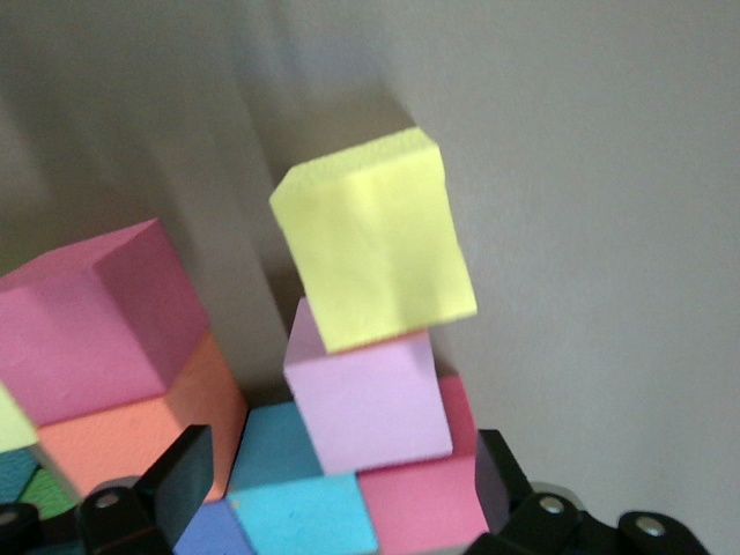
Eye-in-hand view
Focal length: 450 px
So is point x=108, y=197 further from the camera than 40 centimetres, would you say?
nope
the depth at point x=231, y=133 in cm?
about 19.4 centimetres
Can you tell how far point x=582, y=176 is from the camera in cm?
about 20.7 centimetres
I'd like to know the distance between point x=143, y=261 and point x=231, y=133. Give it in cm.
about 6.7 centimetres
